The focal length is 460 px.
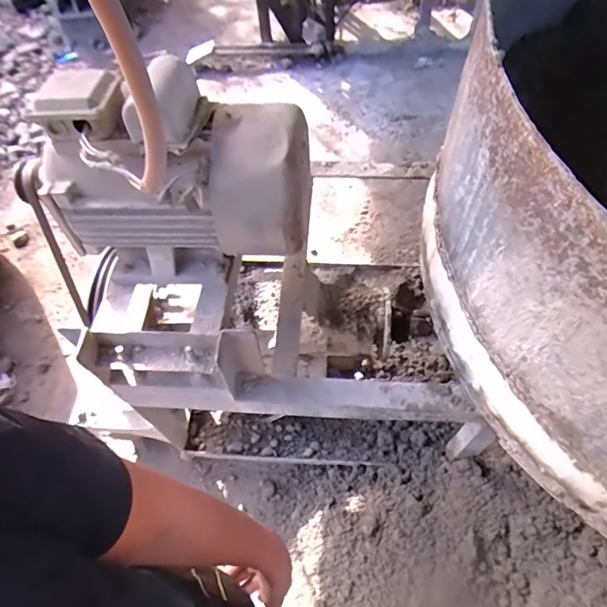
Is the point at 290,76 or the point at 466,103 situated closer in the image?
the point at 466,103

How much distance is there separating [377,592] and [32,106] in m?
1.19

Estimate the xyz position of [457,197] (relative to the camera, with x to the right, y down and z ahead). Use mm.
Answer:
(256, -177, 765)

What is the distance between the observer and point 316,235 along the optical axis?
176.6cm

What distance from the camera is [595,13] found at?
1.04 m

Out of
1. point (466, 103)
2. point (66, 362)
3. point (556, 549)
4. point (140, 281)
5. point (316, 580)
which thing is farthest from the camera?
point (66, 362)

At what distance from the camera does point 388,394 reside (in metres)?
0.90

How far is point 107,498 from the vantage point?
311mm

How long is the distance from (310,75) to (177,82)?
1.88 meters

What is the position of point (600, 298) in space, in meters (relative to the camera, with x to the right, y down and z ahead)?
(0.323, -0.005, 0.499)

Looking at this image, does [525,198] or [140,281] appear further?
[140,281]

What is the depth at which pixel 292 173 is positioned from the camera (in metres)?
0.72

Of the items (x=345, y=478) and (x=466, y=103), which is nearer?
(x=466, y=103)

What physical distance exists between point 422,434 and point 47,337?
52.23 inches

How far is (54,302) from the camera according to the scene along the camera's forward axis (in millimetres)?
1726

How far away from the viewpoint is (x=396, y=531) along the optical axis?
1137 mm

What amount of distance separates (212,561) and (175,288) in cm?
73.5

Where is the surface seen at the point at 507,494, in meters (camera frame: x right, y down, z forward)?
(0.473, 0.443, 1.063)

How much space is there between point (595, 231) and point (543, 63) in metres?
0.81

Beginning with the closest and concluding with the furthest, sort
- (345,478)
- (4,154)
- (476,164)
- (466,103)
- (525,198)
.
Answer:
(525,198) → (476,164) → (466,103) → (345,478) → (4,154)

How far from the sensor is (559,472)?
72.7cm

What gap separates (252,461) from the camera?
1358mm

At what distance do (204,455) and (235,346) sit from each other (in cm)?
67.1
